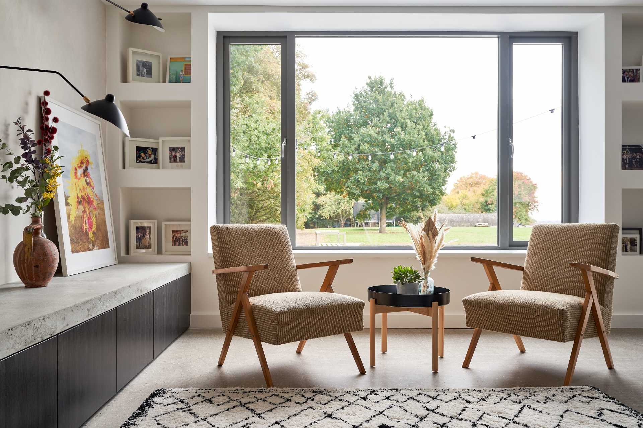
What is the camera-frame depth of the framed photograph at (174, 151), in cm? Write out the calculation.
Edge pixels: (174, 137), (174, 169)
Real size across the view ≈ 27.0 cm
Size in pixels = 169 - 137 = 32 px
Focal length ≈ 460 px
Distance from the camera = focal length · real size / size in pixels = 460 · 27.0 / 32 = 388.1 cm
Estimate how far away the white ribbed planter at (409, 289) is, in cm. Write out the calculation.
Edge pixels: (395, 288), (419, 288)
Real size across the view ≈ 14.4 cm
Size in pixels = 419 - 395 = 24 px
Distance from the camera = focal length · real size / size in pixels = 460 · 14.4 / 24 = 276.0 cm
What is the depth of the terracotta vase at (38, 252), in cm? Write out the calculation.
Edge pixels: (41, 217), (16, 272)
Real size across the view ≈ 30.5 cm
Size in pixels = √((41 - 16)² + (272 - 217)²) = 60 px
Distance from the camera = focal length · real size / size in pixels = 460 · 30.5 / 60 = 233.8 cm
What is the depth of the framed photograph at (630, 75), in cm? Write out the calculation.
Edge pixels: (621, 74), (642, 74)
Real size across the view ≈ 18.6 cm
Size in pixels = 642 - 621 = 21 px
Distance from the camera = focal length · real size / size in pixels = 460 · 18.6 / 21 = 407.4 cm
